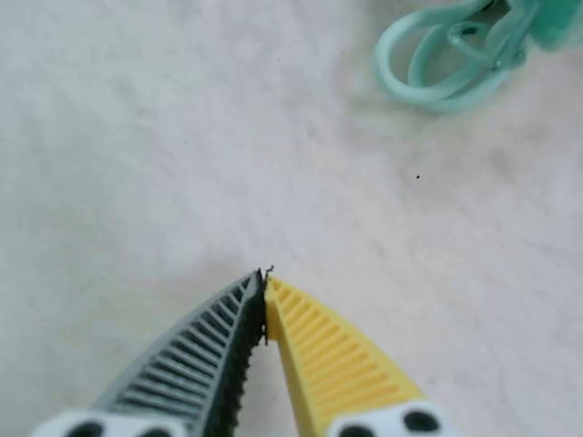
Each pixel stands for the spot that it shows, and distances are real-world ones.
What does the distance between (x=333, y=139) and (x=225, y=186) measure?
4.4 cm

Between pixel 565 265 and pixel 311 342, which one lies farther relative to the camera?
pixel 565 265

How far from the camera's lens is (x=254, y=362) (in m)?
0.143

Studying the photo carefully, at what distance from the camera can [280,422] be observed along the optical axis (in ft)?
0.453

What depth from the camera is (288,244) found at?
148mm

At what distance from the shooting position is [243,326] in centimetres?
10.6

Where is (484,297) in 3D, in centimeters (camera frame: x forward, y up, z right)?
(13.4, -2.6, 6.2)

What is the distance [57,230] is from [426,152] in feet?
0.471

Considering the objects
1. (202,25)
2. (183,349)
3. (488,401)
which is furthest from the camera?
(202,25)

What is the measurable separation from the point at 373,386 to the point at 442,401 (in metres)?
0.058

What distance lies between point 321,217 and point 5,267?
12.7cm

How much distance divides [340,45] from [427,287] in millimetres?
94

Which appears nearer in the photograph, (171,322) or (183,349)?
(183,349)

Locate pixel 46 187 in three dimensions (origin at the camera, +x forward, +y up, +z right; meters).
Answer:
(0.167, 0.013, -0.099)

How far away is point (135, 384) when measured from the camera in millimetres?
84

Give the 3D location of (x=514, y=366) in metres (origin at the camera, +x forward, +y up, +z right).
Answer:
(0.129, -0.046, 0.070)

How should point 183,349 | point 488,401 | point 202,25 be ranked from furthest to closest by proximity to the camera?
point 202,25 > point 488,401 > point 183,349

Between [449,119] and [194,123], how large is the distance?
3.74 inches

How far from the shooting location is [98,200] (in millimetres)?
162

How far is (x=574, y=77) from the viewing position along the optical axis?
0.141 metres

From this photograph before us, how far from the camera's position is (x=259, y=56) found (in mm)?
161

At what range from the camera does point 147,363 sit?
0.090 metres

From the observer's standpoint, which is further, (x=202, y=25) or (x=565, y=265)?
(x=202, y=25)
